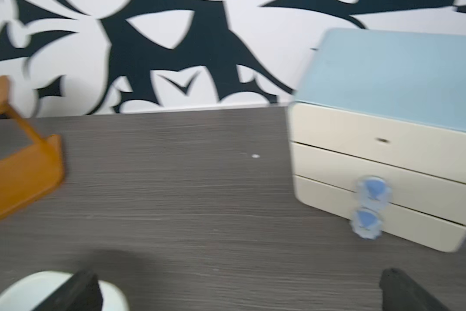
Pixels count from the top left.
Query: Left/right offset of the storage box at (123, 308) with respect to the end effector? Answer in mm.
Result: That's 118mm to the left.
Query: In the wrist cam, what up/down offset separates the end effector's pointing axis from the storage box? Answer in mm.
Result: Estimate: 181mm down.
Query: how far ahead along the gripper direction is the storage box
Answer in mm.
Result: Around 102mm forward.
